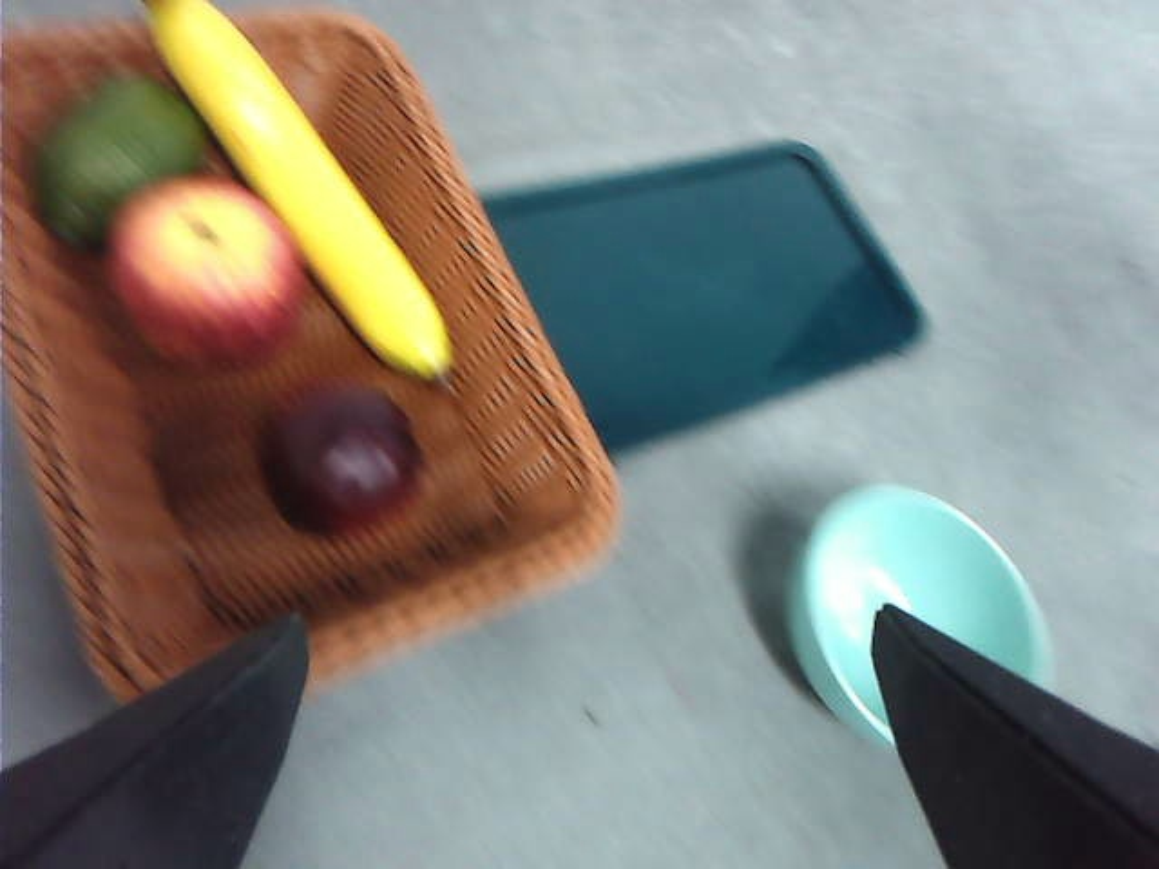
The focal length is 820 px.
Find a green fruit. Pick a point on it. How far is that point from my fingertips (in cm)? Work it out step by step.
Where the fingertips would meet: at (599, 633), depth ≈ 12.3 cm
Green fruit: at (114, 149), depth ≈ 33.8 cm
Forward = object depth - fingertip depth = 33.8 - 12.3 = 21.5 cm
Right of the fingertips ≈ -19.6 cm
Down from the fingertips ≈ -14.7 cm
Straight-line distance = √(forward² + right² + down²) = √(21.5² + (-19.6)² + (-14.7)²) = 32.6 cm
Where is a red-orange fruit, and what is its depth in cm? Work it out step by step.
Location: (201, 270)
Edge pixels: (139, 328), (270, 212)
Apparent size = √((270 - 139)² + (328 - 212)²) = 175 px
True size ≈ 6.8 cm
Depth = focal length × true size / apparent size = 820 × 6.8 / 175 = 31.9 cm
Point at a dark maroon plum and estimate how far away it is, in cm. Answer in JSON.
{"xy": [341, 458], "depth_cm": 30.4}
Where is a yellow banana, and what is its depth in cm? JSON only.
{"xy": [299, 181], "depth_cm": 36.4}
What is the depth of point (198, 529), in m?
0.338
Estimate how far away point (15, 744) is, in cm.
29.8
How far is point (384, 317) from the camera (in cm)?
35.8
